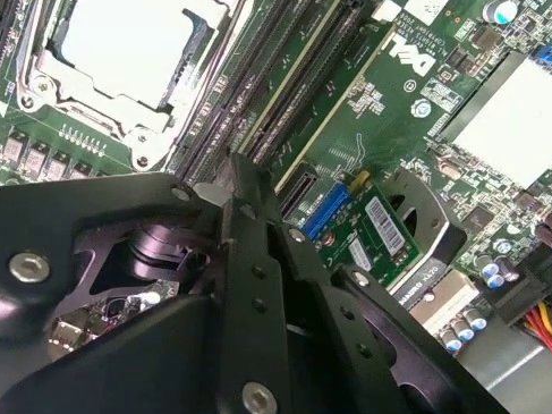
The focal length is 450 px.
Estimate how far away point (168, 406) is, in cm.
6.5
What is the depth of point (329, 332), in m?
0.090
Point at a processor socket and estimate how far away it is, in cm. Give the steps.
Pixel: (138, 20)
Endpoints: (36, 9), (220, 66)
Span in the image = sqrt((220 - 36)^2 + (66 - 9)^2) = 193 px
True span: about 7.6 cm
Distance = focal length * true span / span in the image = 450 * 7.6 / 193 = 17.7 cm
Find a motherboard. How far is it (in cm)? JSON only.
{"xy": [392, 73], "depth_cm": 18.5}
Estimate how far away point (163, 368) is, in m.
0.071
